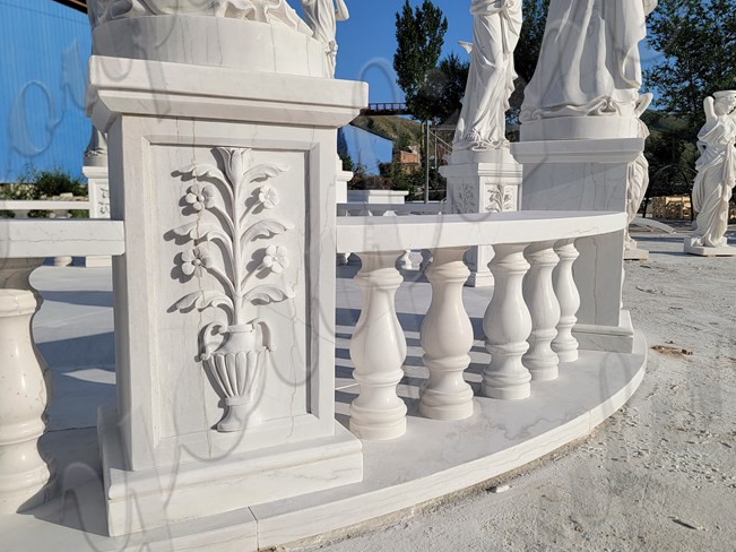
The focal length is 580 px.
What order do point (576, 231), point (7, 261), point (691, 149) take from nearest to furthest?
point (7, 261), point (576, 231), point (691, 149)

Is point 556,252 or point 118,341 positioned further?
point 556,252

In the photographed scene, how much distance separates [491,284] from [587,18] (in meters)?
3.18

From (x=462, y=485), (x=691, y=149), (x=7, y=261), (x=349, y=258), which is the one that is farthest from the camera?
(x=691, y=149)

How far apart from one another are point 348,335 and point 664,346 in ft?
6.84

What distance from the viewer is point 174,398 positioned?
5.30 feet

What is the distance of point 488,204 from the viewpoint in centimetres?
659

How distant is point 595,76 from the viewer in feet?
11.3

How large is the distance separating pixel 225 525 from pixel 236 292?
0.62m

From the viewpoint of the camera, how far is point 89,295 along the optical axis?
17.3 feet

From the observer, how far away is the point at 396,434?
2089 mm

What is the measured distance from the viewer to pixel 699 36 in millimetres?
22209

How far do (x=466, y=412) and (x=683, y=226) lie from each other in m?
18.6

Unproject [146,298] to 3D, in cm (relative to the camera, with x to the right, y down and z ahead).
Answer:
(-57, 6, 152)

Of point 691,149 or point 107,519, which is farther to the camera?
point 691,149

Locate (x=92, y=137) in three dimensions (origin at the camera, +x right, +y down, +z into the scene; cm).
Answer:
(-389, -195, 824)

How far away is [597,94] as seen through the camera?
3.38 metres

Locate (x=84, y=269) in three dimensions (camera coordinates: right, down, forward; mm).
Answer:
(-3417, -77, 7077)

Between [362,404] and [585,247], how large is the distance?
1911mm

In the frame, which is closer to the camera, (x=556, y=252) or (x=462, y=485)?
(x=462, y=485)

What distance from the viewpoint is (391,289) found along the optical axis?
6.56 feet

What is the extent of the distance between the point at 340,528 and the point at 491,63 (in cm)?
619

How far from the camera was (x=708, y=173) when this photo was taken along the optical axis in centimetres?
1013
